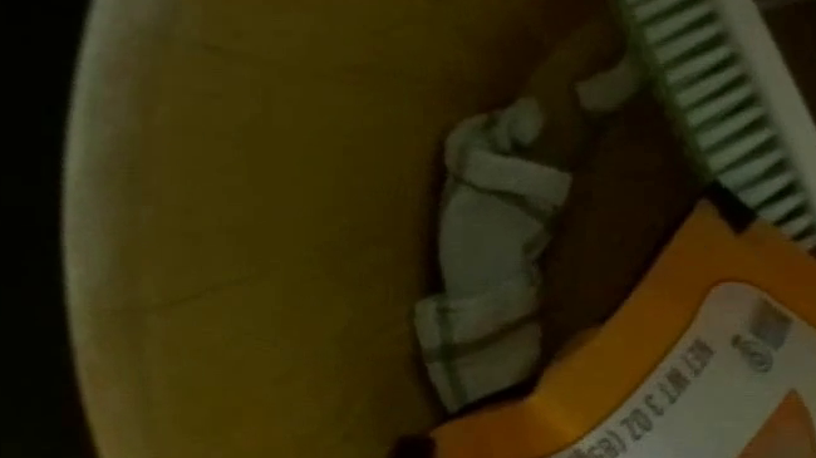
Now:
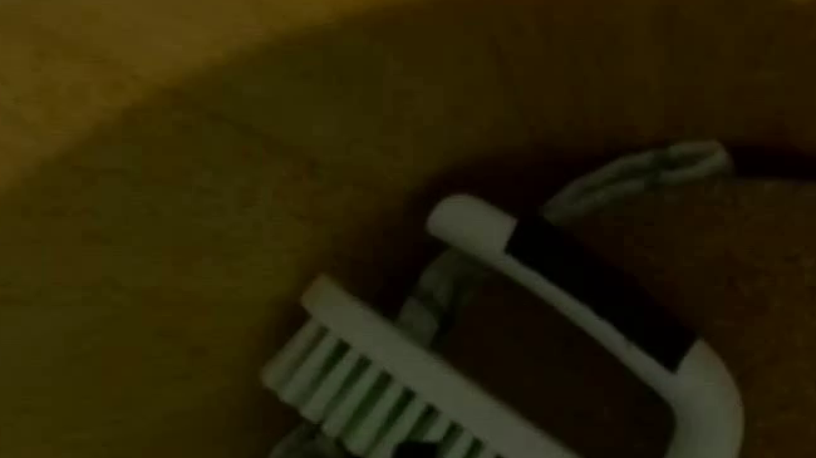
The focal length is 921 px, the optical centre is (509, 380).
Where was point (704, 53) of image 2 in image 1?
out of view
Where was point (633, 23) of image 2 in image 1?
out of view
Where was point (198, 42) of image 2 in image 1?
out of view
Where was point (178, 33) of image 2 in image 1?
out of view
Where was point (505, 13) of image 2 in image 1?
out of view
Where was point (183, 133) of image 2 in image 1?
out of view
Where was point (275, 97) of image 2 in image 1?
out of view
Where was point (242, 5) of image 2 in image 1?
out of view
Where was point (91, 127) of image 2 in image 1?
out of view
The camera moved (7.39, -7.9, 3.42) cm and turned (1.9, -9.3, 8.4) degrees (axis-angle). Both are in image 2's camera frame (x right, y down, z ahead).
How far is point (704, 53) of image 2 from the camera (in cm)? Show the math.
Match in image 1: out of view, so can't triangulate
Depth ≈ 17.4 cm
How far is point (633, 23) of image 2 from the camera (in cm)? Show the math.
Match in image 1: out of view, so can't triangulate
Depth ≈ 16.3 cm
